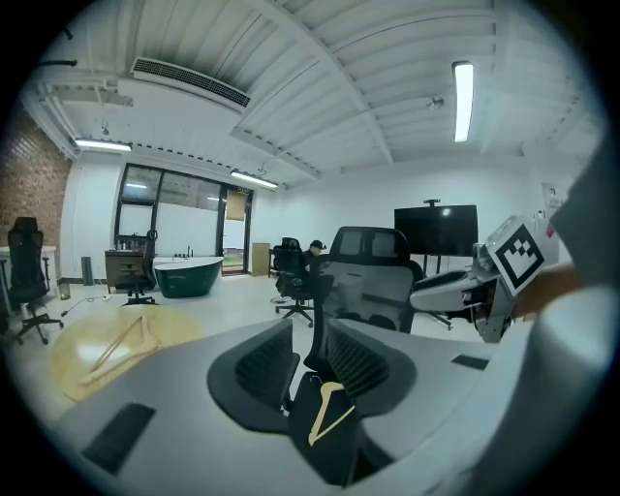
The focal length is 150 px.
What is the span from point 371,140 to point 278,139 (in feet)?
9.12

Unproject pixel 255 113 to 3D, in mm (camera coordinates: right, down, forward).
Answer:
(-1399, -3289, 2763)

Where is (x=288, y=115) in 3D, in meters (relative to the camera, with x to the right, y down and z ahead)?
(-0.588, -3.247, 2.907)

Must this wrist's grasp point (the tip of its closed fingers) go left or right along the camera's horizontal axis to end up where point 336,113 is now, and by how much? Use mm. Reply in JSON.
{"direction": "right", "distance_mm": 577}

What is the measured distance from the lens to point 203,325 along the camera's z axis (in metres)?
2.37

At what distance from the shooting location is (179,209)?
4747mm

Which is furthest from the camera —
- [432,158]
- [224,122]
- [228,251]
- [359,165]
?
[228,251]

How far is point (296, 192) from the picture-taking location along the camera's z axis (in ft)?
22.27

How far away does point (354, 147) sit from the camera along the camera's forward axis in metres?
4.01

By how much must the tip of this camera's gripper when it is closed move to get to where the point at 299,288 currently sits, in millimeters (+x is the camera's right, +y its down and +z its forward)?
(-259, 808, 2868)

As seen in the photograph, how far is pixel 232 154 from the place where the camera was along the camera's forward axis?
454.1 centimetres

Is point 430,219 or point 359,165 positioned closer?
point 430,219

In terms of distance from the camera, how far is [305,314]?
9.782ft

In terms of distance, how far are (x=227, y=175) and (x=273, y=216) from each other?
298.2 cm

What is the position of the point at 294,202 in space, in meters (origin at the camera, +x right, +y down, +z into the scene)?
(-0.861, -2.107, 6.869)

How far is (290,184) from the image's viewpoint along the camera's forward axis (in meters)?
7.15

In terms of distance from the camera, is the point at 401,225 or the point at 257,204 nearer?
the point at 401,225

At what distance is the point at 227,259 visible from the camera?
6.35 m

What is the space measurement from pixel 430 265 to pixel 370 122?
12.760ft

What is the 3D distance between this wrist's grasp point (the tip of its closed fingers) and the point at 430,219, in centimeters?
404.1

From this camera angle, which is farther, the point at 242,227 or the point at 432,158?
the point at 242,227

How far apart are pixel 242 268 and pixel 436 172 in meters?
8.64

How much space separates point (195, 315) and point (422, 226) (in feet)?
18.77

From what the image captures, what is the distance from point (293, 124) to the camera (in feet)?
10.58

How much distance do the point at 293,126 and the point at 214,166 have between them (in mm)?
4005

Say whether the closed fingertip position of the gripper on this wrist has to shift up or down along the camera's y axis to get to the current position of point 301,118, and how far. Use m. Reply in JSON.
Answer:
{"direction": "up", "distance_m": 3.276}

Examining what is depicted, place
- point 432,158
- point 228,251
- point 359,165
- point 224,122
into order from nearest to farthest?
point 224,122 → point 432,158 → point 359,165 → point 228,251
